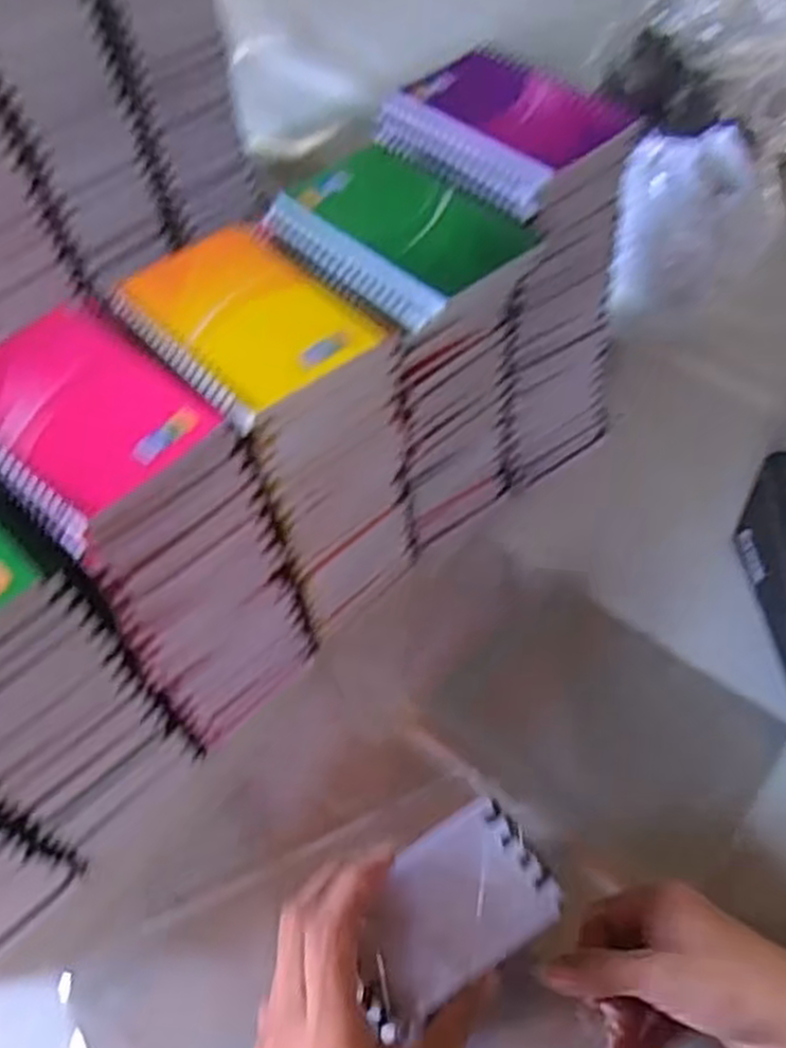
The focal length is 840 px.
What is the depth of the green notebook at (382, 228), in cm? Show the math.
Opposite edges: (263, 222), (534, 243)
Actual span ≈ 14.9 cm
Span in the image = √((534 − 263)² + (243 − 222)²) = 272 px
Depth = focal length × actual span / span in the image = 840 × 14.9 / 272 = 46.0 cm
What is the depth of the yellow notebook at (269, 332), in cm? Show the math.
Opposite edges: (116, 291), (388, 336)
Actual span ≈ 14.1 cm
Span in the image = √((388 − 116)² + (336 − 291)²) = 276 px
Depth = focal length × actual span / span in the image = 840 × 14.1 / 276 = 42.9 cm
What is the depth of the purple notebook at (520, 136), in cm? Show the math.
Opposite edges: (375, 138), (633, 120)
Actual span ≈ 15.1 cm
Span in the image = √((633 − 375)² + (138 − 120)²) = 259 px
Depth = focal length × actual span / span in the image = 840 × 15.1 / 259 = 49.0 cm
